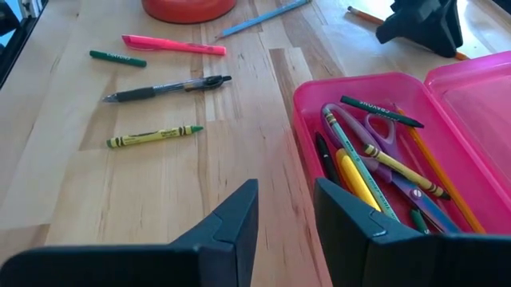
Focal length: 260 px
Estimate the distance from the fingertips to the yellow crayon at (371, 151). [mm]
154

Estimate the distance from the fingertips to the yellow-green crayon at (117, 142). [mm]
205

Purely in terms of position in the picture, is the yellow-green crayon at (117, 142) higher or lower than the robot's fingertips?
higher

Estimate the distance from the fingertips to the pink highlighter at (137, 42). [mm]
316

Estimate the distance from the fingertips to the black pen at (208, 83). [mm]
219

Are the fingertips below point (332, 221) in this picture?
no

